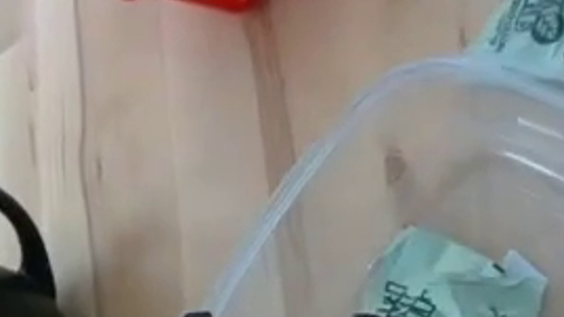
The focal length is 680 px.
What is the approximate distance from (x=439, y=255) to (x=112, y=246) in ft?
0.48

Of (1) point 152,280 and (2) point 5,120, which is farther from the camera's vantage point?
(2) point 5,120

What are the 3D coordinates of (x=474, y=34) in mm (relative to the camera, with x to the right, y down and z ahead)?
(55, -35, 207)

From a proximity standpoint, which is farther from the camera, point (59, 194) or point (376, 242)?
point (59, 194)

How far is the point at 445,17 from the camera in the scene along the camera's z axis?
214 mm

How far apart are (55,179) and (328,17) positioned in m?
0.15

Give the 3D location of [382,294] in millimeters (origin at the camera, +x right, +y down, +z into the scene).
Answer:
(29, 39, 196)

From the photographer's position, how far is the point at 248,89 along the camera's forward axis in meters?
0.26

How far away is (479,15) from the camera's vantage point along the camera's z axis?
20.8 cm

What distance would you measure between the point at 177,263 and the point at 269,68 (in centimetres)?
8.1

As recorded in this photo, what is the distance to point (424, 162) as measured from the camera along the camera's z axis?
207 millimetres

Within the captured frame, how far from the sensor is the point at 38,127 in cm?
33.1

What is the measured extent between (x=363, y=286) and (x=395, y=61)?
0.233 ft

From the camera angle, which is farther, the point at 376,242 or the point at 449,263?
the point at 376,242

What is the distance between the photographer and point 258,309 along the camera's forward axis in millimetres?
230

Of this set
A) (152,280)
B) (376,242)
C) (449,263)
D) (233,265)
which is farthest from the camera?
(152,280)

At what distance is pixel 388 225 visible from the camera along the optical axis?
0.21 metres

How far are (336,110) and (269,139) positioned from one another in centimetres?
2.8

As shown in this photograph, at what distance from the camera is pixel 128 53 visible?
11.84 inches

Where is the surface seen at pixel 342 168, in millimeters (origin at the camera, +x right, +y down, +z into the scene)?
(19, 4, 223)

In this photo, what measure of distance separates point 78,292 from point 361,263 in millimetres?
139

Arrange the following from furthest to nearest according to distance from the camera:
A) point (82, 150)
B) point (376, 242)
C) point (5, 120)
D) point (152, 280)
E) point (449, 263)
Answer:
1. point (5, 120)
2. point (82, 150)
3. point (152, 280)
4. point (376, 242)
5. point (449, 263)

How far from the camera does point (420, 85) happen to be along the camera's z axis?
8.43 inches
